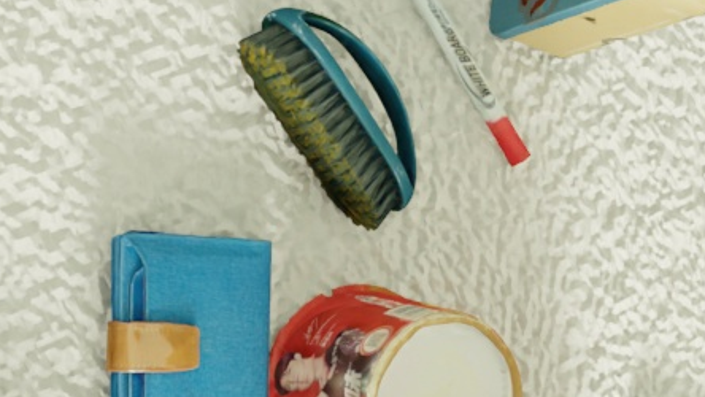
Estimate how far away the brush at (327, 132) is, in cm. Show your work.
Opposite edges: (274, 10), (406, 204)
Physical size across the view ≈ 14.3 cm
Size in the image = √((406 - 274)² + (204 - 10)²) = 235 px
Focal length ≈ 1460 px
Depth = focal length · physical size / size in the image = 1460 · 14.3 / 235 = 88.8 cm
